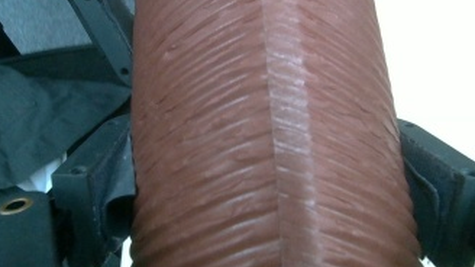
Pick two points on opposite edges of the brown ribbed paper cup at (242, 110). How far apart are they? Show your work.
True size ~ 6.1 cm
Edges: (132, 110), (393, 110)
Size in pixels = 393 - 132 = 261 px
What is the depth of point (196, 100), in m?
0.06
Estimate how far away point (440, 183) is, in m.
0.07
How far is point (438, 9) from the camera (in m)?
0.22
